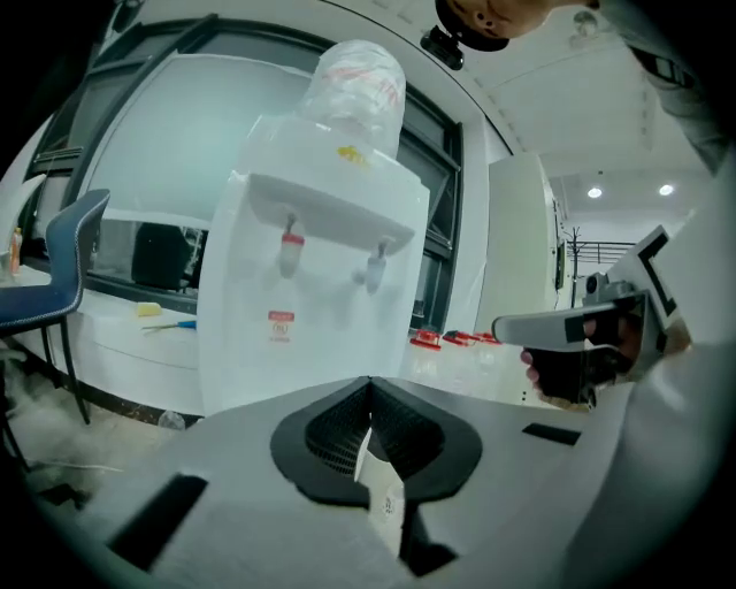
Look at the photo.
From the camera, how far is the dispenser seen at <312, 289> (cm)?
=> 22.9
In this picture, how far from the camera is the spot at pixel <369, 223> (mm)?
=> 238
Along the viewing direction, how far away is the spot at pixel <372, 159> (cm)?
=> 21.7
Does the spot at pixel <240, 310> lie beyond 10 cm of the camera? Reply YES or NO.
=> YES.
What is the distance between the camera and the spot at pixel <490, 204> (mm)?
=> 1060
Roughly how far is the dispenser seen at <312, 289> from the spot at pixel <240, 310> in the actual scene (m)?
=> 0.094
